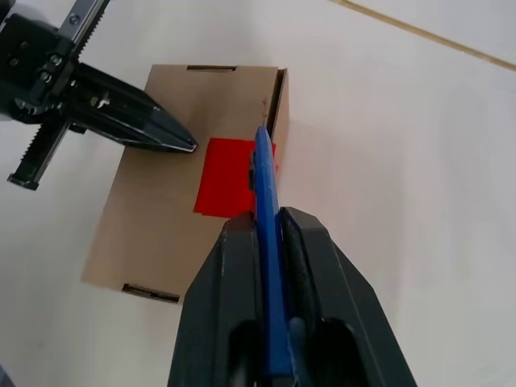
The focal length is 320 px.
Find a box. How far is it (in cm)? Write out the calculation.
Location: (153, 242)
Edge pixels: (154, 297), (232, 67)
Apparent size = √((232 - 154)² + (297 - 67)²) = 243 px
True size ≈ 13.7 cm
Distance from the camera = focal length × true size / apparent size = 320 × 13.7 / 243 = 18.0 cm
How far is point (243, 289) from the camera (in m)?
0.062
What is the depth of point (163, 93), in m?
0.195
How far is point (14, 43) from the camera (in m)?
0.151
